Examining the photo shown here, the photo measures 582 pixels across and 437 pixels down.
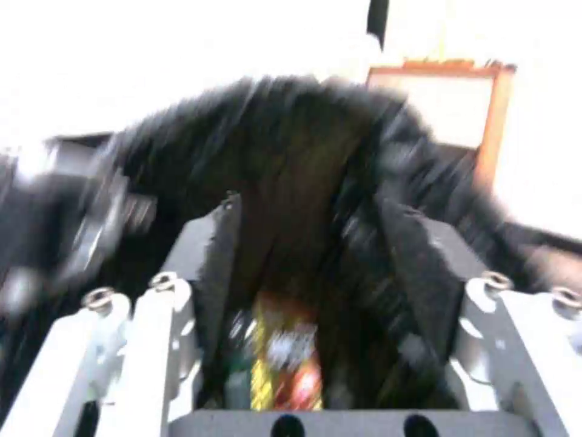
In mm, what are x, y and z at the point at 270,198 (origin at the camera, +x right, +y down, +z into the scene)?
(-17, -13, 249)

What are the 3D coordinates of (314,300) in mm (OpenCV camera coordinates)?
(23, 61, 293)

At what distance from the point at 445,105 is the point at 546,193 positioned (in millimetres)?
489

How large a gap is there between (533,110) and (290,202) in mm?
1161

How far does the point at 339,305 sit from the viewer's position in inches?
10.86

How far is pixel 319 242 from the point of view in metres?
0.28

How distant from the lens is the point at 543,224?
1043 millimetres

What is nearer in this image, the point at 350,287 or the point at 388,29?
the point at 350,287

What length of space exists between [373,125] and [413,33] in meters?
1.21

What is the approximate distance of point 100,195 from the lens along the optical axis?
5.42 inches

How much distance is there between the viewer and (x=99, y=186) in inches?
5.42

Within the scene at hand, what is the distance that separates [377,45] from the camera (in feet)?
4.14

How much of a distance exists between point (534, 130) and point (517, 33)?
10.20 inches

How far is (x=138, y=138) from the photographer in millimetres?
168

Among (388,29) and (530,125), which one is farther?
(388,29)

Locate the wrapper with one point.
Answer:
(285, 359)

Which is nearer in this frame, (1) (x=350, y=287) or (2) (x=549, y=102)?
(1) (x=350, y=287)

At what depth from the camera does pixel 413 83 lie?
0.93 metres
